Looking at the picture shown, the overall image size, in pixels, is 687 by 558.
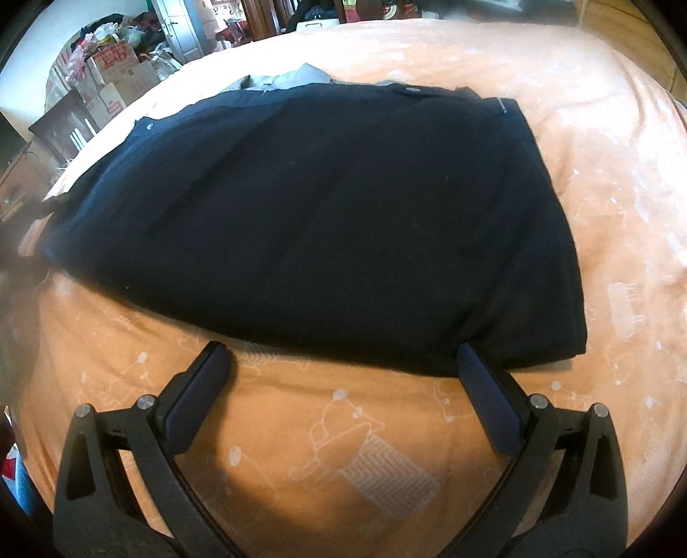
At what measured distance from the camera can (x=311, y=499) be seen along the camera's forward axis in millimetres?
68

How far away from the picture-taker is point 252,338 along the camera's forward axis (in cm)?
11.4

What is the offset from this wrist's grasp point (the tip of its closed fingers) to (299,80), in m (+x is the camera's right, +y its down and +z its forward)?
(-0.053, -0.298, 0.145)

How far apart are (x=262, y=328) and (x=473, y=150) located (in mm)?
156

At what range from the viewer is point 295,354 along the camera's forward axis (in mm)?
111

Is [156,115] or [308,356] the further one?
[156,115]

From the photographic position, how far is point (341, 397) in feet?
0.31

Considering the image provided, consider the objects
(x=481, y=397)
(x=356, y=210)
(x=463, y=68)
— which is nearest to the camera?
(x=481, y=397)

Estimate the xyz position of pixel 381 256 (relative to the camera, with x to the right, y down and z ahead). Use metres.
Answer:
(0.018, -0.010, 0.112)

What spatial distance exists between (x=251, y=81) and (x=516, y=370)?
0.46 m

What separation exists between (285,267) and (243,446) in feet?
0.25

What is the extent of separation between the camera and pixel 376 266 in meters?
0.11

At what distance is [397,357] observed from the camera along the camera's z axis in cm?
10.3

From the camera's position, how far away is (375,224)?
0.12 m

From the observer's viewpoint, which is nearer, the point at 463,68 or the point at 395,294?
the point at 395,294

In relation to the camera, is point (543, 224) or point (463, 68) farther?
point (463, 68)

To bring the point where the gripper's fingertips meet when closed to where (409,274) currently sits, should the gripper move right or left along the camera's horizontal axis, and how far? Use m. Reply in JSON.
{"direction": "right", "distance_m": 0.028}

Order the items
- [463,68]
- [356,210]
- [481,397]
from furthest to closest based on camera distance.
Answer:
[463,68], [356,210], [481,397]

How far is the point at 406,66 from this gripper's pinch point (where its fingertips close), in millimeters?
387

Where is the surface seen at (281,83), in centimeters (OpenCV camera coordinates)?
(-7.9, -26.9, 28.5)

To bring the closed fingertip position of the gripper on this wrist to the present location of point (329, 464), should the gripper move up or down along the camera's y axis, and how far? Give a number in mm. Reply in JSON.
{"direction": "down", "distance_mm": 28}

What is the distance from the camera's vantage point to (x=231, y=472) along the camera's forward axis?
3.04 inches

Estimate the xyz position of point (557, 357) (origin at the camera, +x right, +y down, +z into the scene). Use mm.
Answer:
(102, 37, 89)

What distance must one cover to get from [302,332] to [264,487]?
0.07m

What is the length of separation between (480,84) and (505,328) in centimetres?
31.5

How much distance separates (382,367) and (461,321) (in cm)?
3.8

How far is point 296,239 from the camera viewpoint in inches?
4.61
